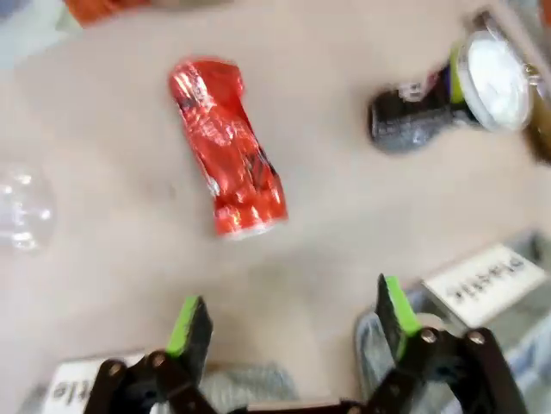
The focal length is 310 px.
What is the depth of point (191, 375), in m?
0.103
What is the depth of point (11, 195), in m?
0.205
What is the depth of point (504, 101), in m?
0.133
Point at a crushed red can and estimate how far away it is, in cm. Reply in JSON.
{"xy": [207, 90], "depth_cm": 19.1}
